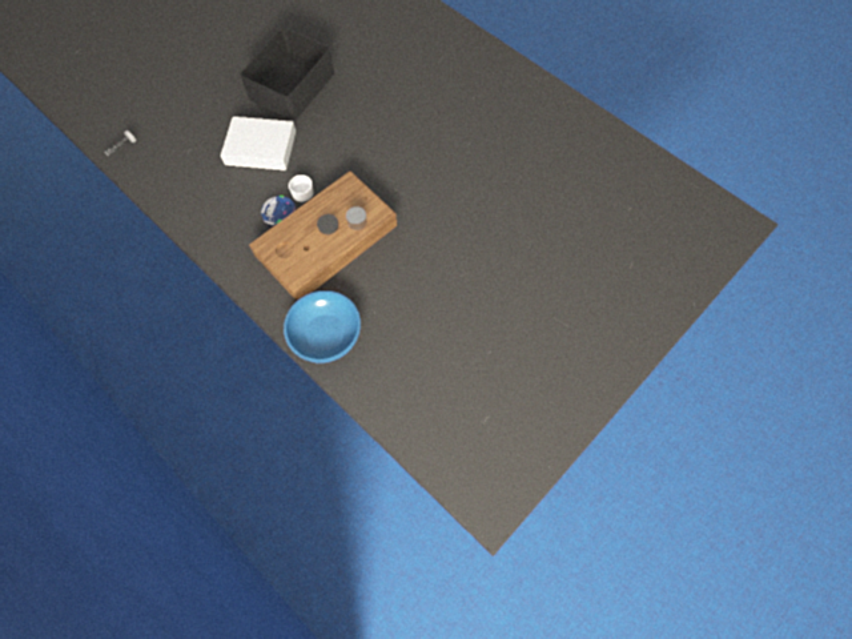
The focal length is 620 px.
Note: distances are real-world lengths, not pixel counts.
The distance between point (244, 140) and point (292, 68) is 7.2 inches.
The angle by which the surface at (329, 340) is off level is 1 deg.
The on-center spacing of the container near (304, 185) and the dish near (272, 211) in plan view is 2.0 inches.
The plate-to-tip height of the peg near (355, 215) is 0.7 inches.
